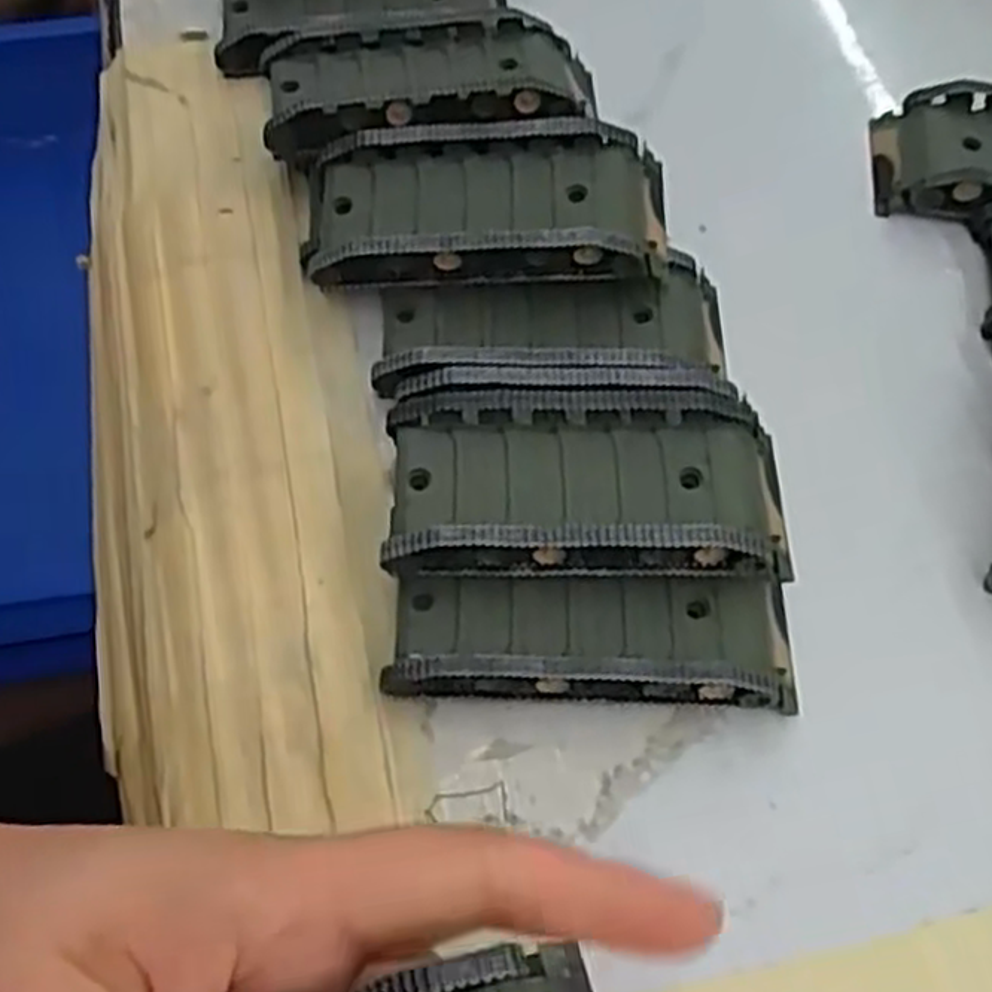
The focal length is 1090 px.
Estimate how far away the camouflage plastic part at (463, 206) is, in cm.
30.8
